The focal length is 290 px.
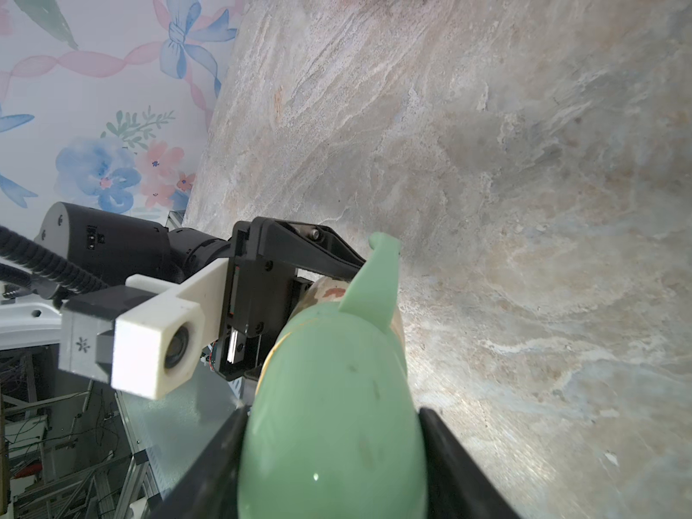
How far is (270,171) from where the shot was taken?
47.2cm

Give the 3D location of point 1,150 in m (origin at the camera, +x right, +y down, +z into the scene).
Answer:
(-0.565, -0.167, 0.464)

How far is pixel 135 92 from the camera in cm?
54.8

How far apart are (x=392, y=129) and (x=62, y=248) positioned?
12.32 inches

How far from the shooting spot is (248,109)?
51.9 cm

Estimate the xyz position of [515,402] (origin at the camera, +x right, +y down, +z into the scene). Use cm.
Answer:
(14.9, 11.7, 25.7)

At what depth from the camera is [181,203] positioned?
2.313 feet

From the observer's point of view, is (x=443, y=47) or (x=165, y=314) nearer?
(x=165, y=314)

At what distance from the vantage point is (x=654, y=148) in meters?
0.22

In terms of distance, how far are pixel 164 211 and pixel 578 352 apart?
784mm

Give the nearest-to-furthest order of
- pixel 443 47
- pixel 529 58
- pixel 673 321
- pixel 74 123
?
pixel 673 321, pixel 529 58, pixel 443 47, pixel 74 123

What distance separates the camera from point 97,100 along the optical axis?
1.693 ft

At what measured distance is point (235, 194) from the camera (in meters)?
0.53

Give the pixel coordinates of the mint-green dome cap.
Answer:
(334, 396)

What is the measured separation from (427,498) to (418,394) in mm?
246

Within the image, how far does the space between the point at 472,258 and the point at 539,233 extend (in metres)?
0.06

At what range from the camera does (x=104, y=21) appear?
0.48m

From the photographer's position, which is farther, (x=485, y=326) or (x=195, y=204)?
(x=195, y=204)
